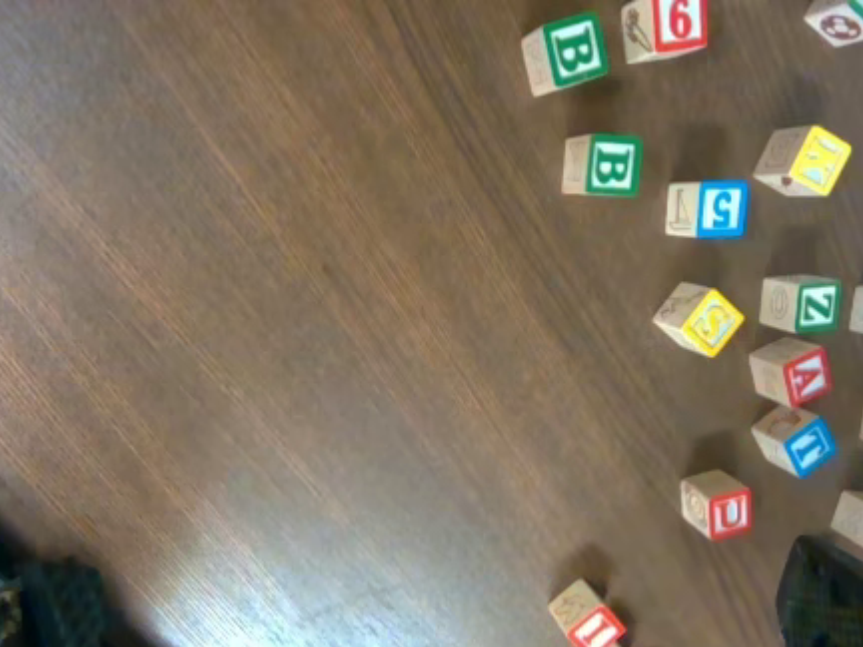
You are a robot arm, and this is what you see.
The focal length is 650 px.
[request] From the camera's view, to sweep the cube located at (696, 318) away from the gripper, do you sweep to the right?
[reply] Yes.
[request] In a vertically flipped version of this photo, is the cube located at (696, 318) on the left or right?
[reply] Right.
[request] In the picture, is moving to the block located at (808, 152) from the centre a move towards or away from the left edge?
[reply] Away from.
